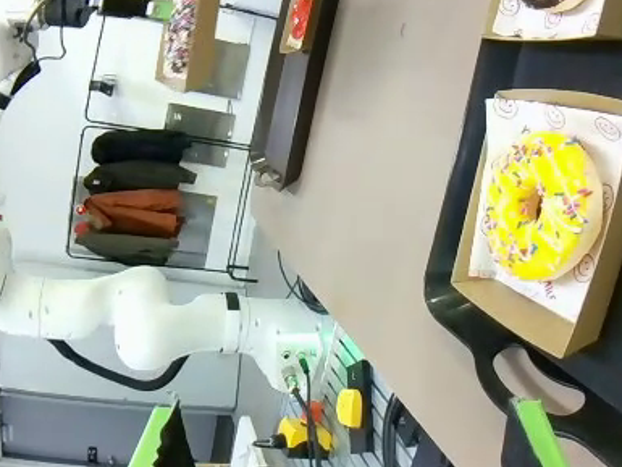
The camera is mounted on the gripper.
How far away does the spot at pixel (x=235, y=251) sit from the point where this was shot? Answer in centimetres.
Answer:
It's 459.6cm away.
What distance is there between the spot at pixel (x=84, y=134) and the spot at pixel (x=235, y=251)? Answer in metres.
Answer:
They're about 1.476m apart.
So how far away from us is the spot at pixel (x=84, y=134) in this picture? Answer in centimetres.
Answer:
The camera is 406.7cm from the spot at pixel (x=84, y=134).
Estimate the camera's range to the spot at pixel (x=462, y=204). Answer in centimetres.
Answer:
44.9cm or so.
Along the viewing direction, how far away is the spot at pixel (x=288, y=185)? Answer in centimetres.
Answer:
About 93.4cm from the camera.
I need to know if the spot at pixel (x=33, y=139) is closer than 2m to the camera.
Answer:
no
